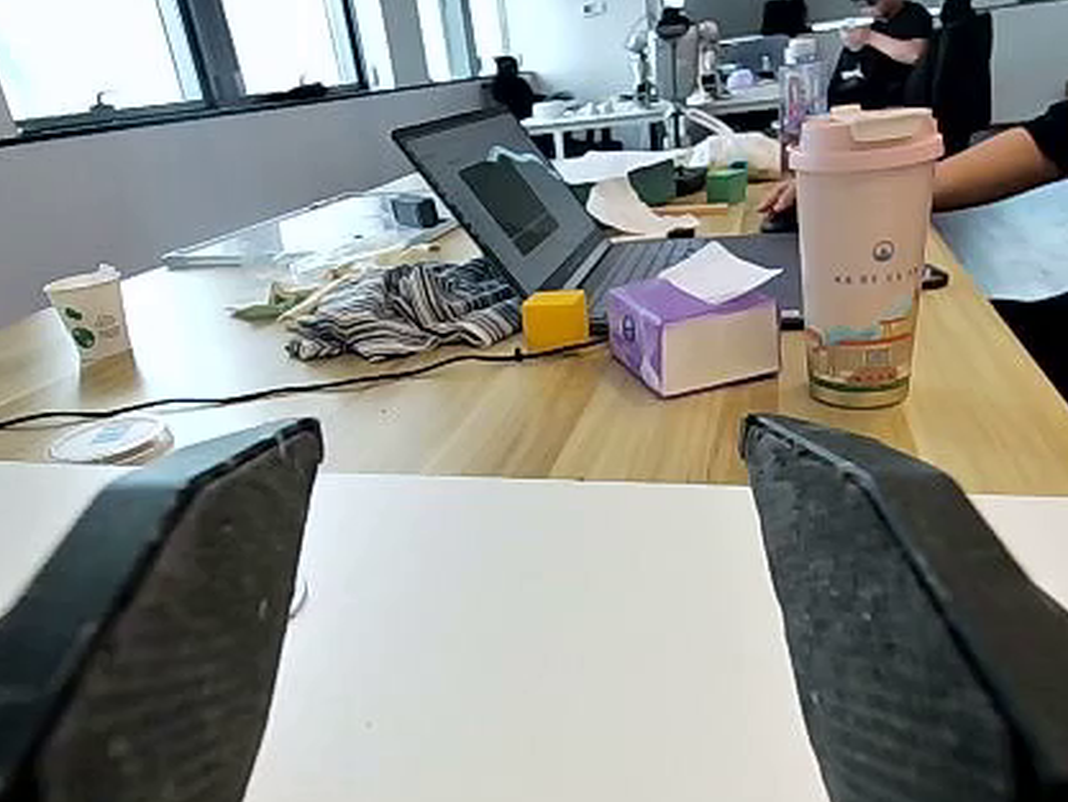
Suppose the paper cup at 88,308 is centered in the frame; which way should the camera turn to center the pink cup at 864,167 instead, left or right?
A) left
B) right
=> B)
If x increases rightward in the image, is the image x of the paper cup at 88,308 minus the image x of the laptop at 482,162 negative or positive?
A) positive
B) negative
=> B)
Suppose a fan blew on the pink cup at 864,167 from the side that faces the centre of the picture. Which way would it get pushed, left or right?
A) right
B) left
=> A)
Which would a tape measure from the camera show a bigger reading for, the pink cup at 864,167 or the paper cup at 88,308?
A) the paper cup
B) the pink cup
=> A)
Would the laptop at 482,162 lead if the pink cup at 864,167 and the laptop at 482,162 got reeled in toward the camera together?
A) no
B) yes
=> A)
